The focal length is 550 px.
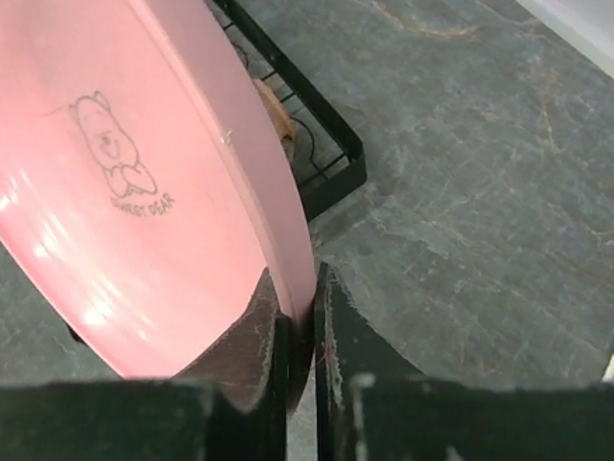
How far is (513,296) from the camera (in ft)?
1.52

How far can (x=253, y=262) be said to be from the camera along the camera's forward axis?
15.5 centimetres

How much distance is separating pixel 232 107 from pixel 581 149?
1.620ft

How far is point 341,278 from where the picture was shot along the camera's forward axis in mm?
494

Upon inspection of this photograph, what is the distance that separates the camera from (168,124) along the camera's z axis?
0.505 feet

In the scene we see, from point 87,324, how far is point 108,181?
6.1 centimetres

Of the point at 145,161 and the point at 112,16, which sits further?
the point at 145,161

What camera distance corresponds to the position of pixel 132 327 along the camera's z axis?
0.21 m

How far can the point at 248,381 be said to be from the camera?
75 millimetres

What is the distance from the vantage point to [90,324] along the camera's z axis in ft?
0.70

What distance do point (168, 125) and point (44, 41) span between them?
0.171 feet

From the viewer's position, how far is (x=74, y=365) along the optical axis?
0.50m

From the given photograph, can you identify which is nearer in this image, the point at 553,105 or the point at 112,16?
the point at 112,16

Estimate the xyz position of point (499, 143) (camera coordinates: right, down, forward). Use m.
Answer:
(0.185, -0.083, 0.519)

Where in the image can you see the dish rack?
[339,171]

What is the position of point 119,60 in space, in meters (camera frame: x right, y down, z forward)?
(-0.053, -0.048, 0.153)

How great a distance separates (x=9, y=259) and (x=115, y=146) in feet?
1.50

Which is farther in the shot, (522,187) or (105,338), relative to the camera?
(522,187)
